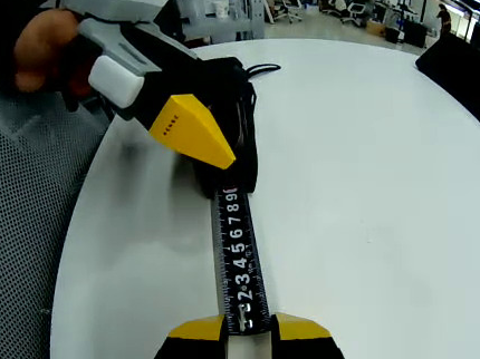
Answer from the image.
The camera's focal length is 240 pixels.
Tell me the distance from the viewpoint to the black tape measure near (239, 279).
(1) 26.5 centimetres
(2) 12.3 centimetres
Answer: 2
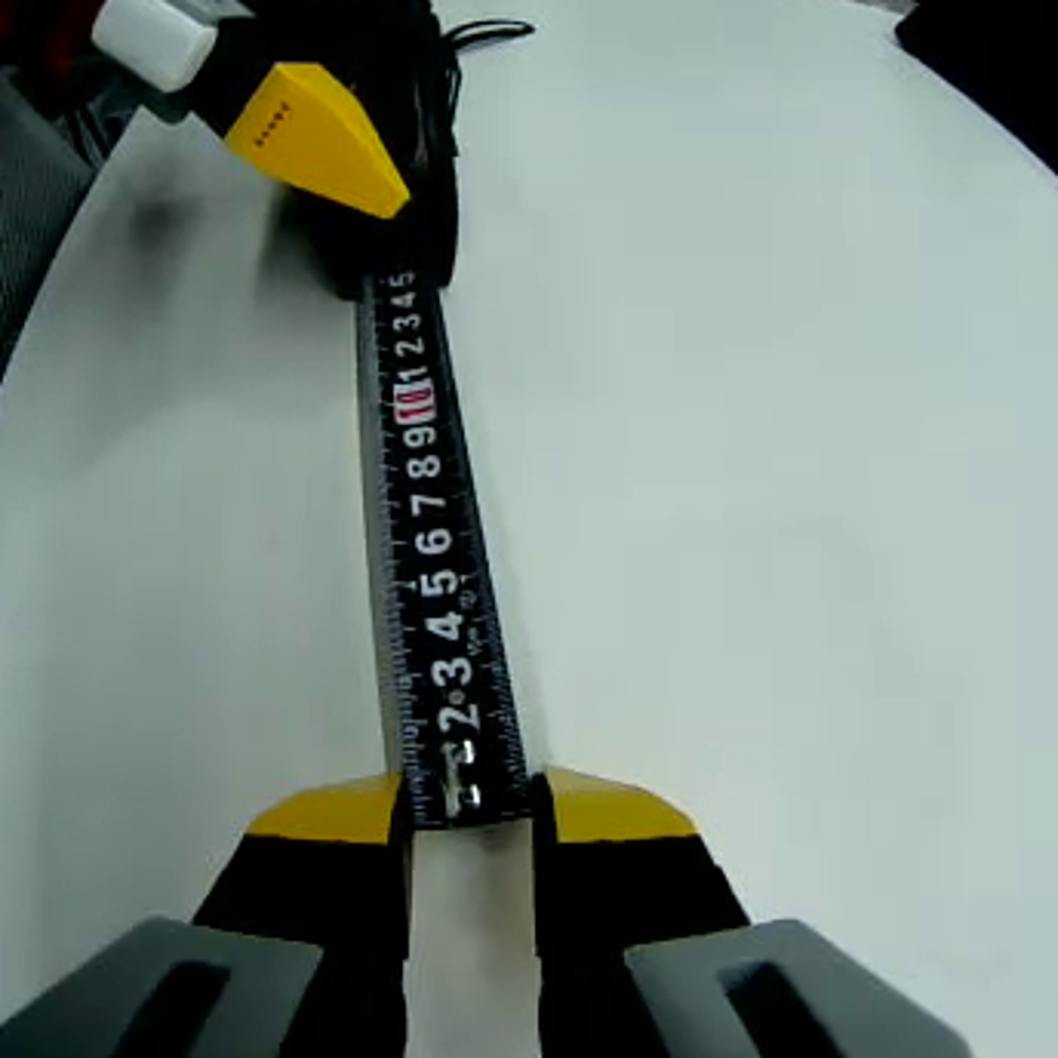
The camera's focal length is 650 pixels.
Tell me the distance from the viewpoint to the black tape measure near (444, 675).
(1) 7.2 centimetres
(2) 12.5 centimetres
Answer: 2
